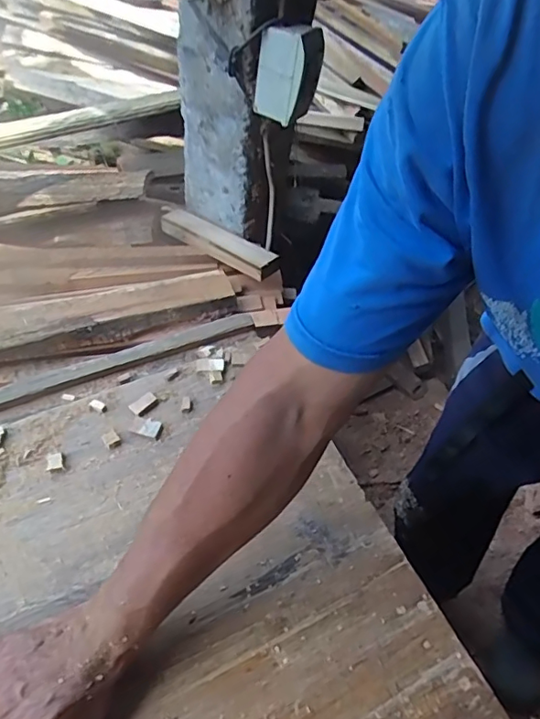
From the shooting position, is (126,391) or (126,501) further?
(126,391)

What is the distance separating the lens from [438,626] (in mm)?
465

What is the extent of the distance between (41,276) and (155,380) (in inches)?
20.50

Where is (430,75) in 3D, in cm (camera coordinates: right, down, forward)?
(7.5, -13.2, 24.6)

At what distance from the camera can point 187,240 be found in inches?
41.25

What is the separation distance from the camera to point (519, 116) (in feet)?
0.752

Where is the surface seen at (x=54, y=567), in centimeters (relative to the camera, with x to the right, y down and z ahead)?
(-19.3, 18.7, 47.4)

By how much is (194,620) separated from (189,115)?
0.819 m

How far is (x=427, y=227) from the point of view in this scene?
27.1 cm

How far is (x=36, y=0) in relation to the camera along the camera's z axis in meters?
1.387

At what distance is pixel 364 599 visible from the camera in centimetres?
47.6

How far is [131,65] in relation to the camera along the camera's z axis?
1335mm

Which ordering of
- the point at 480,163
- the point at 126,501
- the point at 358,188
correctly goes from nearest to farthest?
1. the point at 480,163
2. the point at 358,188
3. the point at 126,501

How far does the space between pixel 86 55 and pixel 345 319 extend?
4.565 ft

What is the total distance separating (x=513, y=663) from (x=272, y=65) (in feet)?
3.997

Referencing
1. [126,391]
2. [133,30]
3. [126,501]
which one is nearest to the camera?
[126,501]

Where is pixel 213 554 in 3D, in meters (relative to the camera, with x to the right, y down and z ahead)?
(-0.041, 0.143, 0.386)

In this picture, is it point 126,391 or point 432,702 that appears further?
point 126,391

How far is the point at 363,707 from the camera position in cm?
42.1

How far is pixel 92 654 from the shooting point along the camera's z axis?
0.383m

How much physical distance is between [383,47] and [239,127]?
0.749 meters

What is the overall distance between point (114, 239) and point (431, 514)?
77.9cm

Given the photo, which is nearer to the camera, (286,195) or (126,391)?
(126,391)
